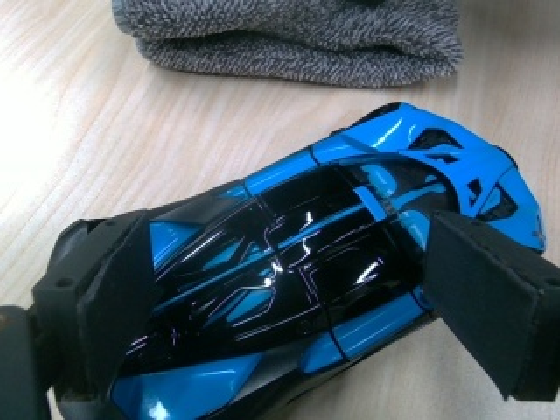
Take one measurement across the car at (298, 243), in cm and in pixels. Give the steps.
True size ≈ 5.6 cm
Opposite edges: (265, 168), (353, 365)
Size in the image = √((353 - 265)² + (365 - 168)²) = 216 px
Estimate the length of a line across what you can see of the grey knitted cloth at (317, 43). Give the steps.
True size ≈ 14.2 cm
Opposite edges: (137, 43), (459, 43)
Size in the image = 459 - 137 = 322 px
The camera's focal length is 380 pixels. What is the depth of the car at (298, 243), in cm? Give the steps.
Depth = focal length × true size / size in the image = 380 × 5.6 / 216 = 9.9 cm
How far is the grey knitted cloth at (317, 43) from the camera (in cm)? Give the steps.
Depth = focal length × true size / size in the image = 380 × 14.2 / 322 = 16.8 cm
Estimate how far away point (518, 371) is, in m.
0.063
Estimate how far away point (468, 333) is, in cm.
7.5
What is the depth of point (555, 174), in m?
0.147
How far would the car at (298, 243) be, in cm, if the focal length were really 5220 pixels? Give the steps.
Depth = focal length × true size / size in the image = 5220 × 5.6 / 216 = 135.3 cm
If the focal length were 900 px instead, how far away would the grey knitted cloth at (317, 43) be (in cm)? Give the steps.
Depth = focal length × true size / size in the image = 900 × 14.2 / 322 = 39.7 cm
